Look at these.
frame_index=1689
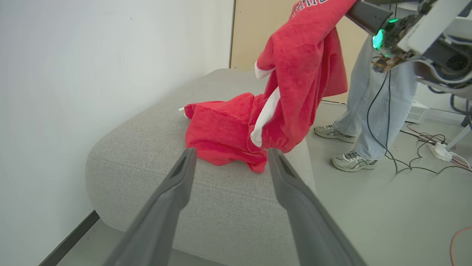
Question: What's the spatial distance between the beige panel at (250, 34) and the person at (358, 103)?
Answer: 102.2 cm

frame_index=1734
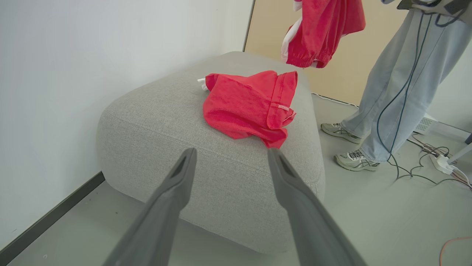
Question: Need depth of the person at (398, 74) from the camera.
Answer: 75.8 cm

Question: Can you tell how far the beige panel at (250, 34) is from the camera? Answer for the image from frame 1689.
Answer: 151.9 cm

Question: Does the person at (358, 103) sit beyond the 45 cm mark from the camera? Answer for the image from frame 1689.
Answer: yes

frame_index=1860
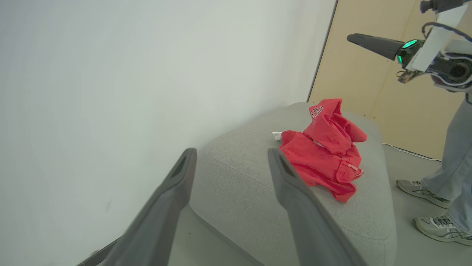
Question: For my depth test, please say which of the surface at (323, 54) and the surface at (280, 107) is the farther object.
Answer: the surface at (323, 54)

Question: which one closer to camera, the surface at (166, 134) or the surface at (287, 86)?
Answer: the surface at (166, 134)

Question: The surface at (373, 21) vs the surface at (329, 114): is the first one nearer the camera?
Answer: no

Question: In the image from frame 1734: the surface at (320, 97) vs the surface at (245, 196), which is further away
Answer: the surface at (320, 97)

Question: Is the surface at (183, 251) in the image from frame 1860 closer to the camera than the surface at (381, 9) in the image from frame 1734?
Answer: yes

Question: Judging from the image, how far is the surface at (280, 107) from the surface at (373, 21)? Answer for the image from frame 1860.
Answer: 102.4 cm

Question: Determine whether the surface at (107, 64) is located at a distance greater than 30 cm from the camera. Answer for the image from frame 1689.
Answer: yes

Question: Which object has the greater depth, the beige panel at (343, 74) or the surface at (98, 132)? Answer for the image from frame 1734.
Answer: the beige panel at (343, 74)

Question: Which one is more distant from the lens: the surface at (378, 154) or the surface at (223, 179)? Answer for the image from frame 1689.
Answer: the surface at (378, 154)

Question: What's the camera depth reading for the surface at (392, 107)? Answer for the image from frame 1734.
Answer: 80.6 cm

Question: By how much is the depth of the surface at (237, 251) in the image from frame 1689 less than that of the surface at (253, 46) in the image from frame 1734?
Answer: 120.4 cm

